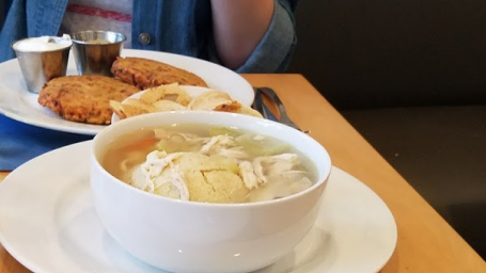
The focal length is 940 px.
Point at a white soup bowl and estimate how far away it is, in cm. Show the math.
Pixel: (205, 222)
Opposite edges: (94, 201), (318, 209)
Span in pixels = sqrt((318 - 94)^2 + (209 - 201)^2) = 224 px
Actual span ≈ 13.2 cm
Distance = focal length * actual span / span in pixels = 940 * 13.2 / 224 = 55.4 cm
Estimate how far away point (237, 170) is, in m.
0.607
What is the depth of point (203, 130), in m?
0.657
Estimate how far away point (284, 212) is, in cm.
54.1
